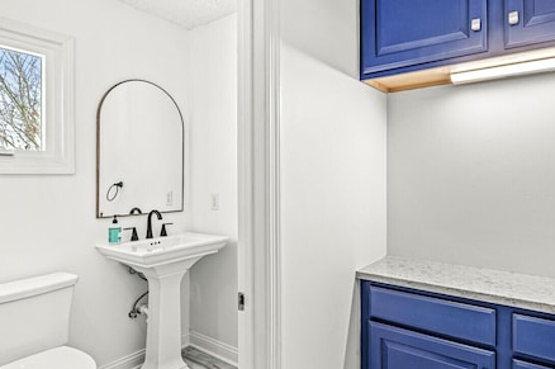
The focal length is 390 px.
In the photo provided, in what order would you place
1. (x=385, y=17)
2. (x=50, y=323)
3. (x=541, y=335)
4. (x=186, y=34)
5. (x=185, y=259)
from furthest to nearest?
(x=186, y=34), (x=185, y=259), (x=50, y=323), (x=385, y=17), (x=541, y=335)

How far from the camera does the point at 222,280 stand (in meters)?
2.91

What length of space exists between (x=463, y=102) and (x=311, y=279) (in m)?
1.11

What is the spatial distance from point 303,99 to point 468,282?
98 cm

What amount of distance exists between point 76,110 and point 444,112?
2.14m

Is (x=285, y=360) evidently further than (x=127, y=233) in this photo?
No

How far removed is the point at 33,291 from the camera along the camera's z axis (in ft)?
6.88

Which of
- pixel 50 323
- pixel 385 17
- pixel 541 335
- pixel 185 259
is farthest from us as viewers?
pixel 185 259

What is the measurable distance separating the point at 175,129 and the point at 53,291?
1357 millimetres

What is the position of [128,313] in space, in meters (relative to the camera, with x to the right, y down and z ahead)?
(-1.00, 0.88, 2.76)

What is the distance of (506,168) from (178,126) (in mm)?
2277

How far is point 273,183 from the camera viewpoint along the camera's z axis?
1.32m

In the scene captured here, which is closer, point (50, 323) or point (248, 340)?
point (248, 340)

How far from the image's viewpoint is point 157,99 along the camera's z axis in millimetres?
2909

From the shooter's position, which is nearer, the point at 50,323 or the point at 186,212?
the point at 50,323

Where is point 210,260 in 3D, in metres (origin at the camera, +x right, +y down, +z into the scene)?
(-0.49, 0.57, 2.98)

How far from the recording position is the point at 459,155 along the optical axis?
181 cm

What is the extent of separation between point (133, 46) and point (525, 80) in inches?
95.5

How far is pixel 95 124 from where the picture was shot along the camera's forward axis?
2.59m

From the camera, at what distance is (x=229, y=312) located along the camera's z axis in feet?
9.37

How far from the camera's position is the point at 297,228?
1419 mm

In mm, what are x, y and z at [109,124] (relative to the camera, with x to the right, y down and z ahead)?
(-1088, -391, 2648)

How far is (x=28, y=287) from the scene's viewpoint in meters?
2.11
